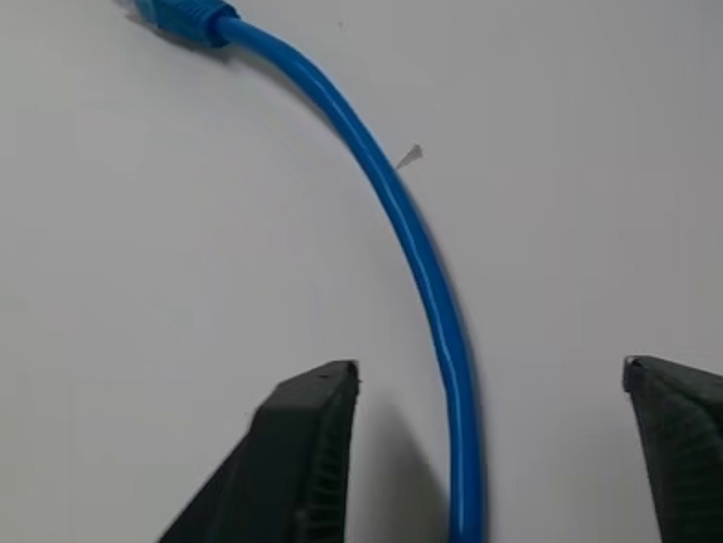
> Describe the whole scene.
A blue cable curves across a plain, pale surface from the top left down to the bottom edge. Two dark gripper fingers reach in from the bottom, one on each side of the cable. There is a small grey mark on the surface beside the cable.
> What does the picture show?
A blue cable with a plug at one end lies on a pale surface, with two dark gripper fingers at the bottom of the view.
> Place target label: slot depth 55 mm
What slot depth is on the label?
55 mm
> farther from camera: the point at (241, 468) than the point at (396, 240)?
no
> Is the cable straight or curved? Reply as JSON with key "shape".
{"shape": "curved"}
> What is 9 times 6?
9 times 6 is 54.
